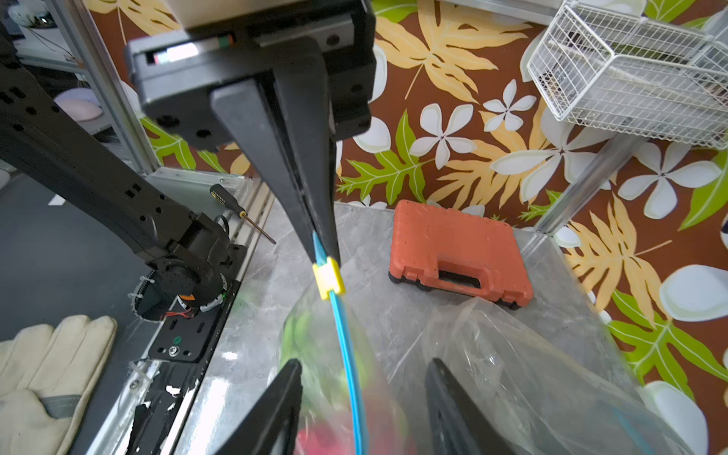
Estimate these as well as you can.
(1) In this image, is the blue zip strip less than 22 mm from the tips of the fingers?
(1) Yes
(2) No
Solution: (2)
